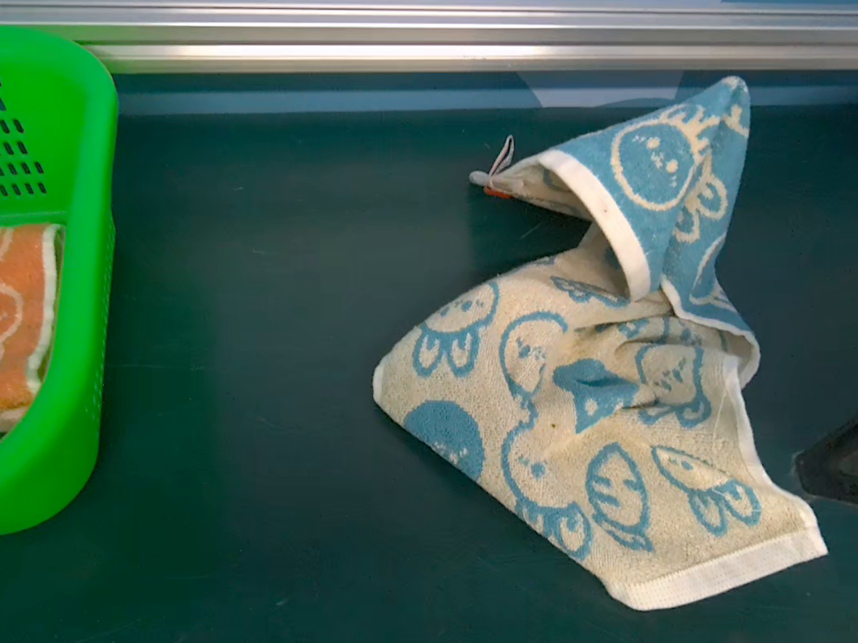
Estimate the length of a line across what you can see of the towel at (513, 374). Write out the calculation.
True size ≈ 21.7 cm
Opposite edges: (374, 398), (752, 333)
Size in pixels = sqrt((752 - 374)^2 + (398 - 333)^2) = 384 px
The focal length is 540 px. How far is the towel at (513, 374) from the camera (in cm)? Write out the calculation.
Depth = focal length * true size / size in pixels = 540 * 21.7 / 384 = 30.5 cm
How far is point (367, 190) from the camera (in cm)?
37.5
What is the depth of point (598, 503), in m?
0.276
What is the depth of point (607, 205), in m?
0.279
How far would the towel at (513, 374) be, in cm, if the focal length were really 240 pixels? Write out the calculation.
Depth = focal length * true size / size in pixels = 240 * 21.7 / 384 = 13.6 cm
